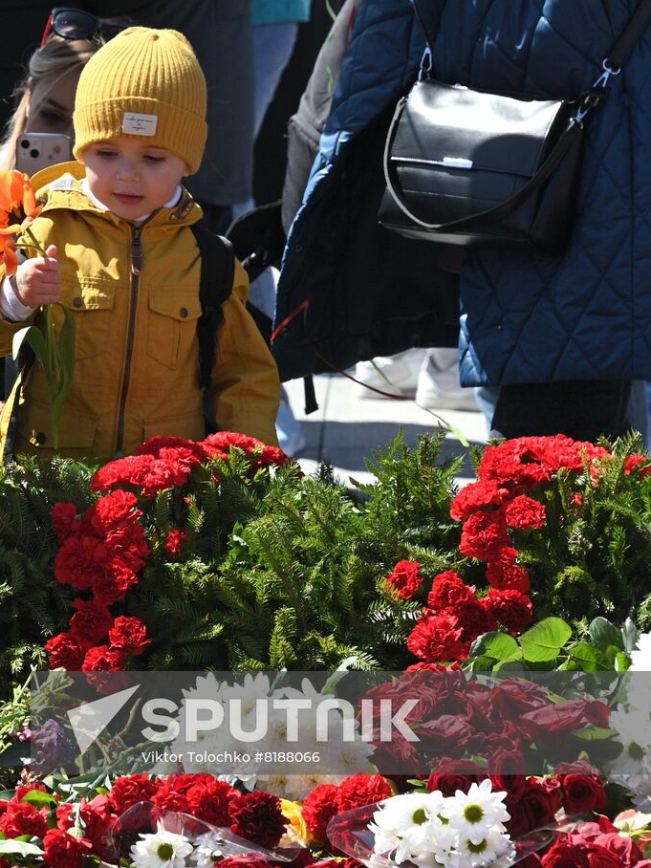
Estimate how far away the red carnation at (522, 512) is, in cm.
546.1
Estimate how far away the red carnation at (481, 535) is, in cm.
546.9
